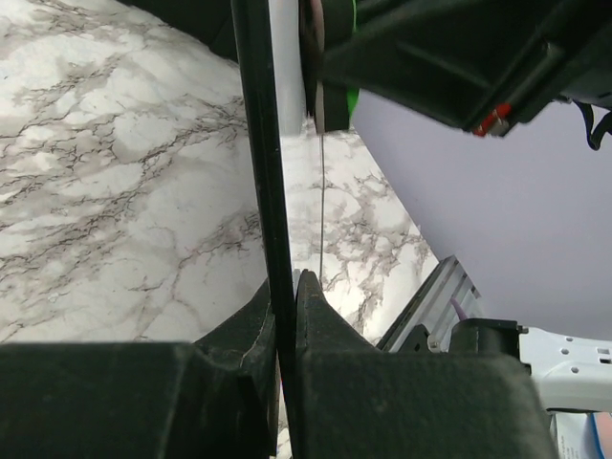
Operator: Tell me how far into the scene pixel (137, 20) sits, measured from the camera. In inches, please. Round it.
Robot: 17in
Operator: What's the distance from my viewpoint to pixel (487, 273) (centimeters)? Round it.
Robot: 66cm
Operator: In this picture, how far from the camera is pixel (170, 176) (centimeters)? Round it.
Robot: 37cm
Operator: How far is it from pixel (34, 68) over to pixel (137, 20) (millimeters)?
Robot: 151mm
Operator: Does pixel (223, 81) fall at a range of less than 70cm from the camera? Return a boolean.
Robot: true
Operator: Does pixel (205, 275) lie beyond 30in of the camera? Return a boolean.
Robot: false
